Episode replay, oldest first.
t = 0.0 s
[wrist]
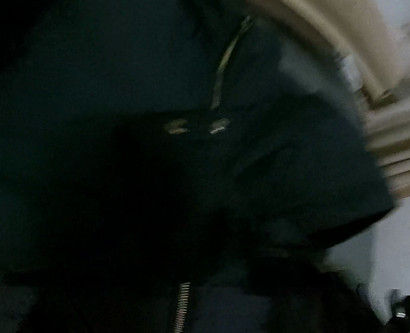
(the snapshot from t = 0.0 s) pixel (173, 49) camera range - 0.174m.
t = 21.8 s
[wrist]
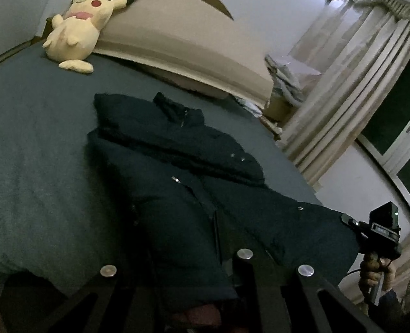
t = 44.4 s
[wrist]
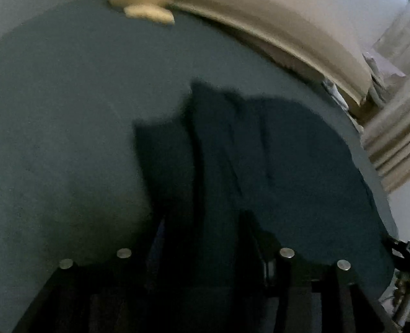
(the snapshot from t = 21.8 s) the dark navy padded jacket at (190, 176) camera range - 0.402m.
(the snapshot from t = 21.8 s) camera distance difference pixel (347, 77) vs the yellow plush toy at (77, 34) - 0.884m.
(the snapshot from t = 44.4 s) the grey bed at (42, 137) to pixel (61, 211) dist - 0.072m.
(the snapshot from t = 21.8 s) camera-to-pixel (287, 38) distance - 1.877m.
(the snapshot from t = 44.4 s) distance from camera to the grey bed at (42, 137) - 0.131m.
